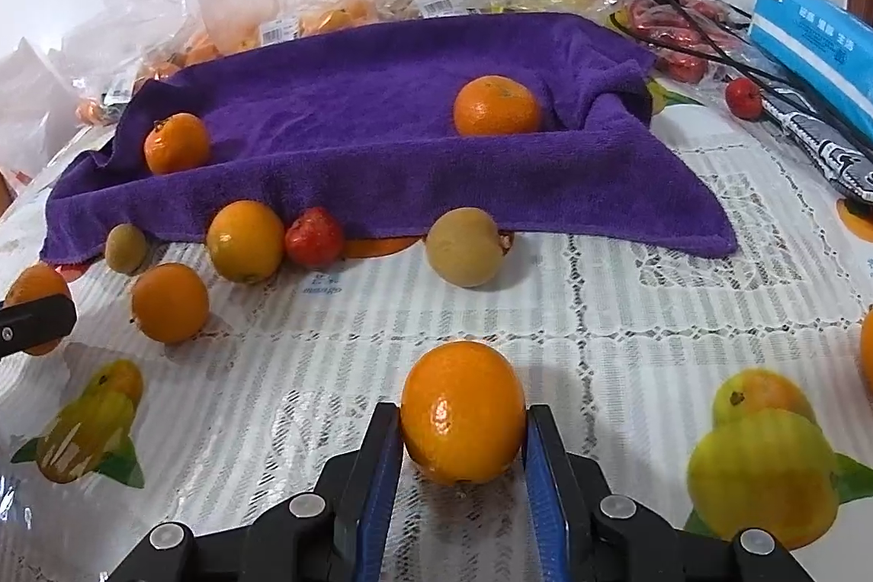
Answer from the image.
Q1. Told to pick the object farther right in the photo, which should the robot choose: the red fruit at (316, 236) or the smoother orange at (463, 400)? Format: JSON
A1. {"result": "the smoother orange"}

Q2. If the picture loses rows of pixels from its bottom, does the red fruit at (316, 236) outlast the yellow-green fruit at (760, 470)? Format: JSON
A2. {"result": "yes"}

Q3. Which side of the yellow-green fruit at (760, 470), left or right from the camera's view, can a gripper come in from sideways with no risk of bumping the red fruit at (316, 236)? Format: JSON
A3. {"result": "right"}

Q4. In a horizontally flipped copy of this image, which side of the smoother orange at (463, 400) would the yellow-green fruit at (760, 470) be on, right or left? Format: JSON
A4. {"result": "left"}

